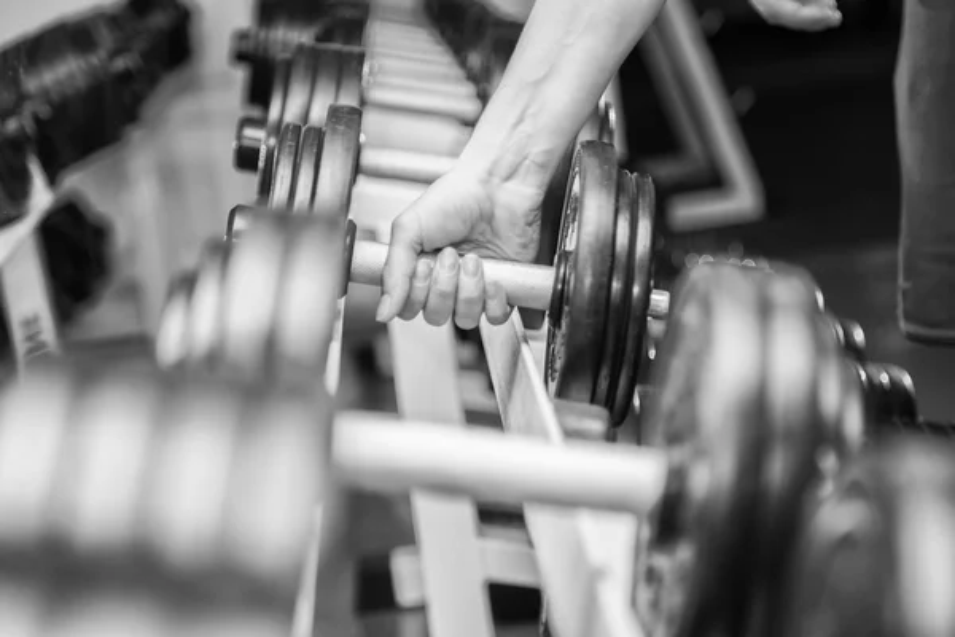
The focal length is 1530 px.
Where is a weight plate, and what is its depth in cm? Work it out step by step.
Position in the image: (785, 432)
Endpoints: (769, 633), (795, 276)
Size in pixels = sqrt((795 - 769)^2 + (633 - 276)^2) = 358 px
Real size: about 16.0 cm
Distance from the camera = focal length * real size / size in pixels = 1530 * 16.0 / 358 = 68.4 cm
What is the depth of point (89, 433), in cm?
65.0
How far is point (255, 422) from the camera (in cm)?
65.6
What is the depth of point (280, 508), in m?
0.644
